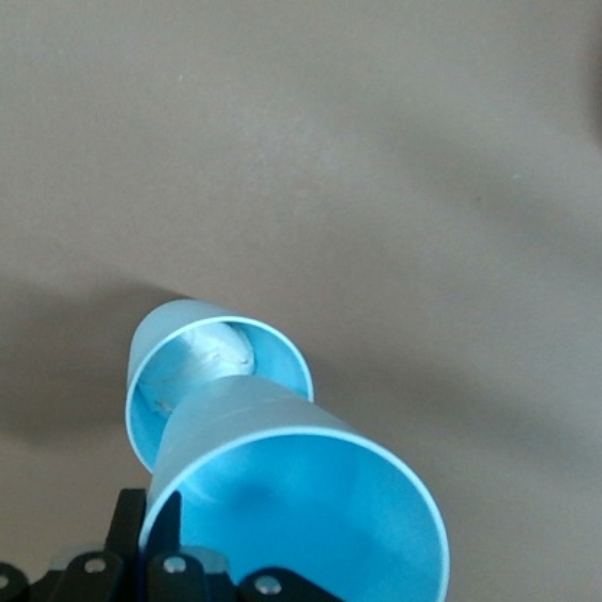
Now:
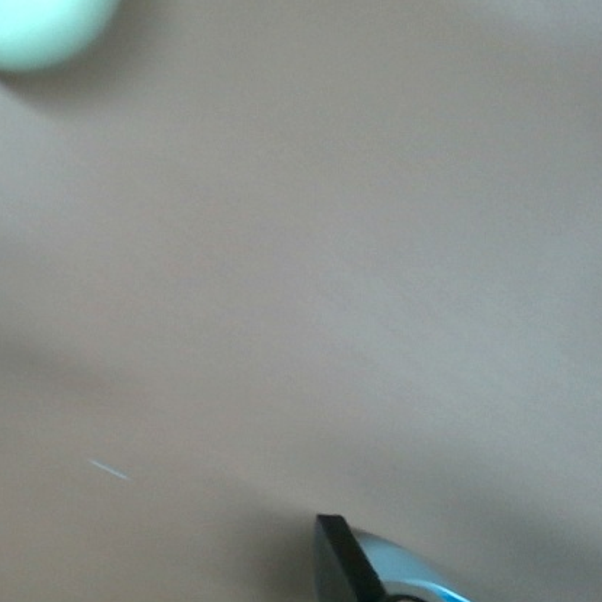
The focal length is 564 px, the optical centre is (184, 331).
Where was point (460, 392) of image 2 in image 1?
[293, 80]
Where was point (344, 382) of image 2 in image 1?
[127, 52]
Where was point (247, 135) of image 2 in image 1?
out of view
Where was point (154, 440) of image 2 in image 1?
out of view
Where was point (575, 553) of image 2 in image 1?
[419, 309]
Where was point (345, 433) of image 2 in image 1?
[131, 134]
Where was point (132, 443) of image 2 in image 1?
out of view
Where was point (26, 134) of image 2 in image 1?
out of view
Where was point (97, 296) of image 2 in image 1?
out of view
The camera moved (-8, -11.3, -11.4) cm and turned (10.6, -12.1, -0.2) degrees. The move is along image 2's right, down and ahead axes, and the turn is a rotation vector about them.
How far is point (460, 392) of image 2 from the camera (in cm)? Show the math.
Match in image 1: (293, 80)
Lens distortion: small
Corrected for the turn = (293, 80) rotated by (-10.6, 12.1, 0.2) degrees = (413, 186)
Disparity in y = 186 - 392 = -206 px
Pixels from centre = 186 - 331 = -145 px
Depth = (focal length · move down - pixels from centre · move ahead) / disparity = (564 · (-11.3) - (-145) · (-11.4)) / (-206) = (-6373.2 - 1653) / (-206) = -8026.2 / (-206) = 39.0 cm
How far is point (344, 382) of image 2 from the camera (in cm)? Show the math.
Match in image 1: (127, 52)
Lens distortion: small
Corrected for the turn = (127, 52) rotated by (-10.6, 12.1, 0.2) degrees = (247, 172)
Disparity in y = 172 - 382 = -210 px
Pixels from centre = 172 - 331 = -159 px
Depth = (focal length · move down - pixels from centre · move ahead) / disparity = (564 · (-11.3) - (-159) · (-11.4)) / (-210) = (-6373.2 - 1812.6) / (-210) = -8185.8 / (-210) = 39.0 cm
